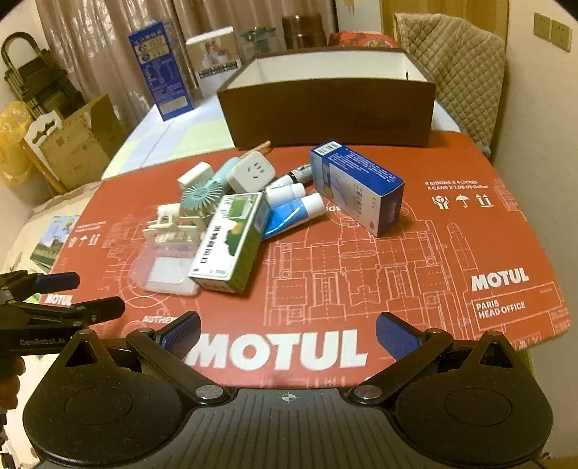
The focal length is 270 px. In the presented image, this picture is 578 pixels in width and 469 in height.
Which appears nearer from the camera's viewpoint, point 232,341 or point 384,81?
point 232,341

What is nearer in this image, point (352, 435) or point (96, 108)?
point (352, 435)

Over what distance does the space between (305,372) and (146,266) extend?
0.24m

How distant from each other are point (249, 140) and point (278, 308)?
0.31m

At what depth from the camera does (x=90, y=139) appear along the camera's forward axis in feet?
3.07

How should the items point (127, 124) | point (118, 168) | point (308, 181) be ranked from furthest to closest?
point (127, 124), point (118, 168), point (308, 181)

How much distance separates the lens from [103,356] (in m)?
0.06

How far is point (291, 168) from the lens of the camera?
400 millimetres

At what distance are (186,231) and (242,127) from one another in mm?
214

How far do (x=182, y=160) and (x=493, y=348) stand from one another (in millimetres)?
534

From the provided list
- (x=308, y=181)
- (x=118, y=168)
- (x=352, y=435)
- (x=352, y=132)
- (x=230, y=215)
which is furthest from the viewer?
(x=118, y=168)

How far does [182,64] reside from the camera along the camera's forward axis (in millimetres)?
569

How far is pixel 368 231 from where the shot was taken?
0.30 metres

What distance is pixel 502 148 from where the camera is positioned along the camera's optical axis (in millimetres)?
747

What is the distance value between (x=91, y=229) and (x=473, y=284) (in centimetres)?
59.1

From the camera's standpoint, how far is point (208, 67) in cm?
58.5

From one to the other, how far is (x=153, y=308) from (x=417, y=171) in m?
0.40

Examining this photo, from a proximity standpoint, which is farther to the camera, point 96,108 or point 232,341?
point 96,108

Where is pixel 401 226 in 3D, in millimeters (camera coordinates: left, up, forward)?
(-134, 28, 300)

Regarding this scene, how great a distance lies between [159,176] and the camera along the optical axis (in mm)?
459

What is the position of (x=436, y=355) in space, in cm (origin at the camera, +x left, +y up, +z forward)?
(-4.6, -3.3, 7.0)

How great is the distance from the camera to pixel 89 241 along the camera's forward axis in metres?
0.39

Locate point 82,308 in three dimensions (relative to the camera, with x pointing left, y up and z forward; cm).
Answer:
(14.9, -4.3, 15.0)
